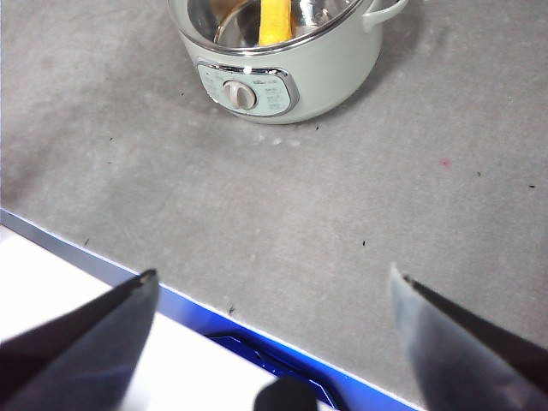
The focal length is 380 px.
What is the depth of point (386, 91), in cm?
49.6
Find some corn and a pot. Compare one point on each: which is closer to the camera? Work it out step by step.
Corn: at (275, 30), depth ≈ 46.7 cm
Pot: at (288, 81), depth ≈ 41.2 cm
Comparison: 41.2 < 46.7
Closer to the camera: pot
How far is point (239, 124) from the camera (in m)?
0.521
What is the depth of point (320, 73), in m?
0.417
